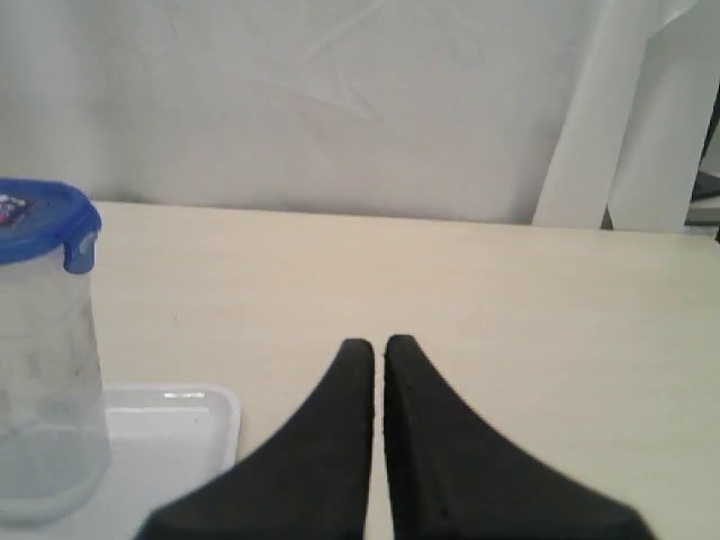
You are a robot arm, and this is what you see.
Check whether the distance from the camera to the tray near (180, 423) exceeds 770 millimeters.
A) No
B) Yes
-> A
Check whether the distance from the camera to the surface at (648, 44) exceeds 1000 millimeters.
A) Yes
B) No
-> B
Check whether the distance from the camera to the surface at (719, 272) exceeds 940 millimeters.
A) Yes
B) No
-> B
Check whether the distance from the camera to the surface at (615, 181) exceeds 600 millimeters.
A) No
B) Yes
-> B
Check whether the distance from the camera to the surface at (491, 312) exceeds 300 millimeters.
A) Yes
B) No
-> A
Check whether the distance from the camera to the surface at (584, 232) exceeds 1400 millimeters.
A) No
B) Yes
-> A
